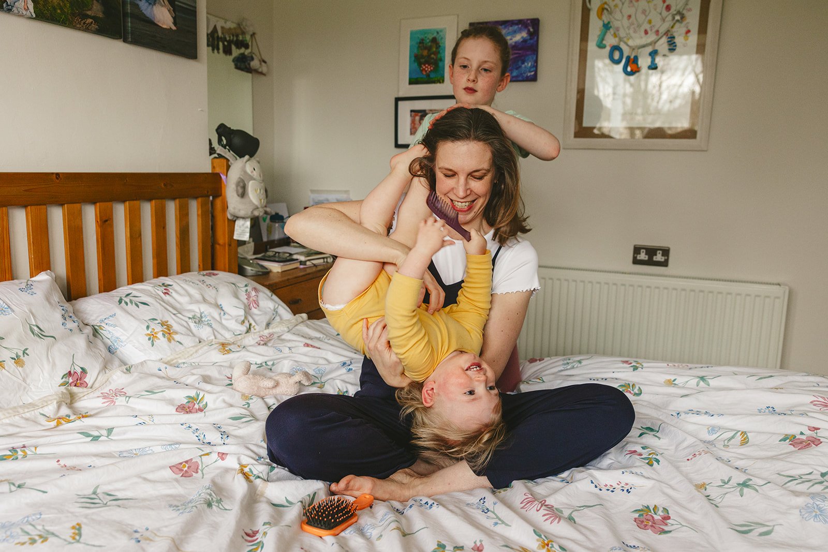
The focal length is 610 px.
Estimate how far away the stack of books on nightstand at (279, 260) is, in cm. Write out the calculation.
Opposite edges: (253, 259), (299, 265)
True size across the view ≈ 20.9 cm
Size in pixels = √((299 - 253)² + (265 - 259)²) = 46 px
Depth = focal length × true size / size in pixels = 610 × 20.9 / 46 = 277.2 cm
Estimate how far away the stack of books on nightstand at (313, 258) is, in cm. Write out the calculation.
Opposite edges: (293, 255), (333, 259)
True size across the view ≈ 19.2 cm
Size in pixels = √((333 - 293)² + (259 - 255)²) = 40 px
Depth = focal length × true size / size in pixels = 610 × 19.2 / 40 = 292.8 cm
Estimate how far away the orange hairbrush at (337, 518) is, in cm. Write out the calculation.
Opposite edges: (303, 512), (371, 505)
True size across the view ≈ 11.0 cm
Size in pixels = √((371 - 303)² + (512 - 505)²) = 68 px
Depth = focal length × true size / size in pixels = 610 × 11.0 / 68 = 98.7 cm
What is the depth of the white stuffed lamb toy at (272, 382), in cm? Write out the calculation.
Opposite edges: (233, 370), (311, 383)
True size across the view ≈ 19.7 cm
Size in pixels = √((311 - 233)² + (383 - 370)²) = 79 px
Depth = focal length × true size / size in pixels = 610 × 19.7 / 79 = 152.1 cm
